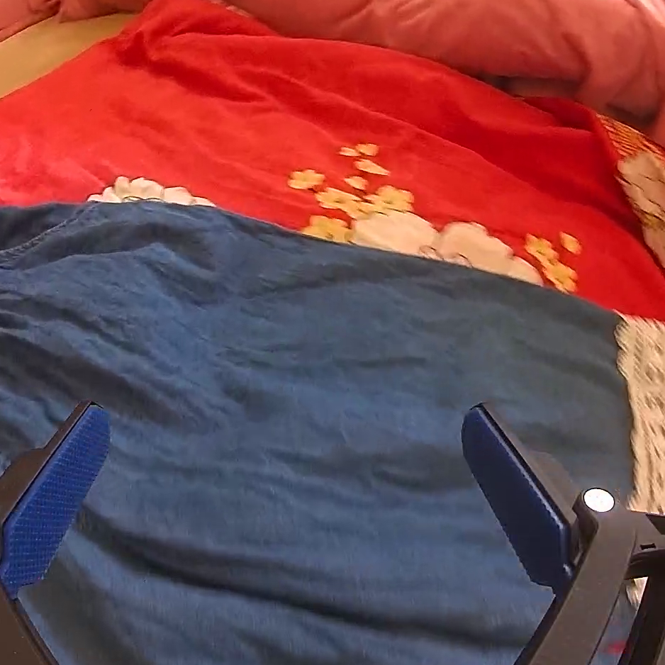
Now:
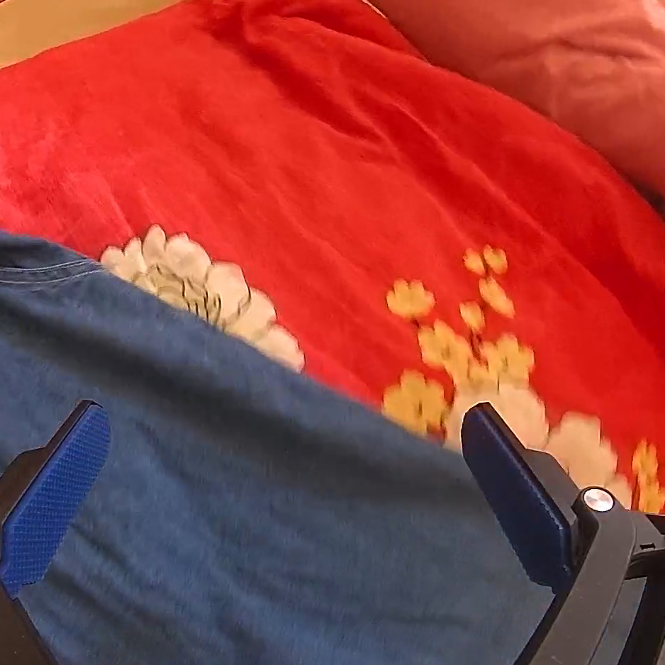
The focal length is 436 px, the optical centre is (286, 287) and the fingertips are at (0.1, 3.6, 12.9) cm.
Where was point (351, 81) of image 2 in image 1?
[233, 65]
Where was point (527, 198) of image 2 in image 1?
[380, 104]
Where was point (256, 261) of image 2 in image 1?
[193, 183]
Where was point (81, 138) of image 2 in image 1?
[51, 143]
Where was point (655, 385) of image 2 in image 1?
[531, 201]
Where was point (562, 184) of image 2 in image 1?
[406, 88]
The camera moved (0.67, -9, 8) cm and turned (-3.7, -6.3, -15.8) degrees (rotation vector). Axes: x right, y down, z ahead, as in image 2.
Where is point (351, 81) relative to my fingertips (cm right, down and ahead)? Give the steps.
Match in image 1: (233, 65)
Lens distortion: too large to triangulate
Depth by eye ~ 28.6 cm
Right of the camera ~ 4.6 cm
Down from the camera ~ -14.8 cm
From the fingertips = (right, down, depth) - fingertips = (4.6, -14.8, 28.6) - (0.1, 3.6, 12.9) = (4.5, -18.4, 15.7) cm
Between the fingers? no
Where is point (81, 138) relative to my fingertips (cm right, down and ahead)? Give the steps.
Match in image 1: (51, 143)
Lens distortion: too large to triangulate
Depth by eye ~ 23.4 cm
Right of the camera ~ -12.5 cm
Down from the camera ~ -9.1 cm
From the fingertips = (right, down, depth) - fingertips = (-12.5, -9.1, 23.4) - (0.1, 3.6, 12.9) = (-12.6, -12.7, 10.5) cm
Between the fingers? no
